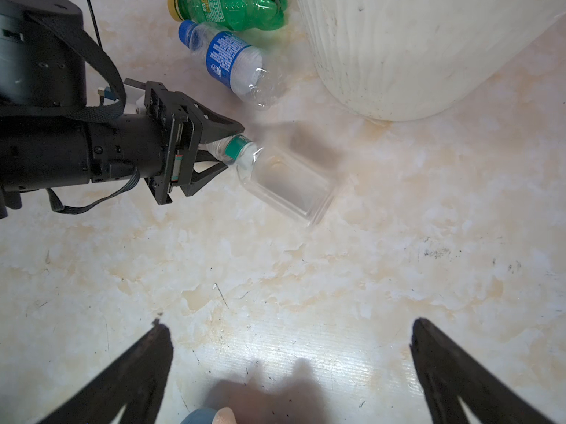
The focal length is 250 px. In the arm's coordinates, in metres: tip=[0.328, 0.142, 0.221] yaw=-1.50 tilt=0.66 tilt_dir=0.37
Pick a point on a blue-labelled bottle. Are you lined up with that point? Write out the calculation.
Blue-labelled bottle: pixel (232, 62)
Where the gripper would land if it went straight down: (327, 266)
Gap right in the picture ~ -0.097 m
Gap up in the picture ~ 0.220 m
Picture right, in the arm's axes = (cos(yaw), sin(yaw)) = (cos(-1.50), sin(-1.50)) = (0.071, -0.997)
Picture up, in the arm's axes = (-sin(yaw), cos(yaw)) = (0.997, 0.071)
Move = gap right * picture right + gap up * picture up = -0.097 * (0.071, -0.997) + 0.220 * (0.997, 0.071) = (0.212, 0.112) m
Target = tip + move = (0.328, 0.142) + (0.212, 0.112) = (0.540, 0.254) m
Length of the move = sqrt(0.212**2 + 0.112**2) = 0.240 m
Lined up (within 0.02 m)? 0.240 >= 0.02, so no
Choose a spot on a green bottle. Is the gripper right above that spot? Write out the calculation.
Green bottle: pixel (239, 7)
Where the gripper would land if it went straight down: (327, 266)
Gap right in the picture ~ -0.094 m
Gap up in the picture ~ 0.297 m
Picture right, in the arm's axes = (cos(yaw), sin(yaw)) = (cos(-1.50), sin(-1.50)) = (0.071, -0.997)
Picture up, in the arm's axes = (-sin(yaw), cos(yaw)) = (0.997, 0.071)
Move = gap right * picture right + gap up * picture up = -0.094 * (0.071, -0.997) + 0.297 * (0.997, 0.071) = (0.289, 0.115) m
Target = tip + move = (0.328, 0.142) + (0.289, 0.115) = (0.617, 0.257) m
Length of the move = sqrt(0.289**2 + 0.115**2) = 0.311 m
Lined up (within 0.02 m)? 0.311 >= 0.02, so no
